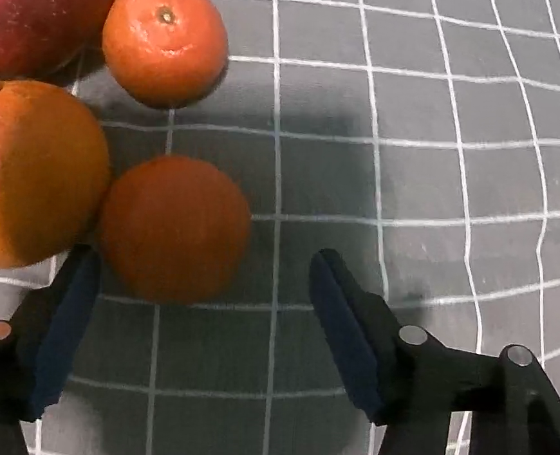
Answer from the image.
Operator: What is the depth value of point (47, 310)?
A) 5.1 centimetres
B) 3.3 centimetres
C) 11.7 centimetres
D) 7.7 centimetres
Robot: D) 7.7 centimetres
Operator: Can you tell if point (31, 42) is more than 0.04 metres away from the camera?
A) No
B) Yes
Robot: B) Yes
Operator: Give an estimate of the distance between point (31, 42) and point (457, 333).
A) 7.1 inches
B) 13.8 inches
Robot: A) 7.1 inches
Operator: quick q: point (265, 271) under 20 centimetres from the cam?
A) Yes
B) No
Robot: A) Yes
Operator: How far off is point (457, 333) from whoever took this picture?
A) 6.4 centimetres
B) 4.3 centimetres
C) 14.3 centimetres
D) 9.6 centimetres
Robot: C) 14.3 centimetres
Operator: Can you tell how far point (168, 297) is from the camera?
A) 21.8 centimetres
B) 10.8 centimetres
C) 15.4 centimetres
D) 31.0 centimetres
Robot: B) 10.8 centimetres
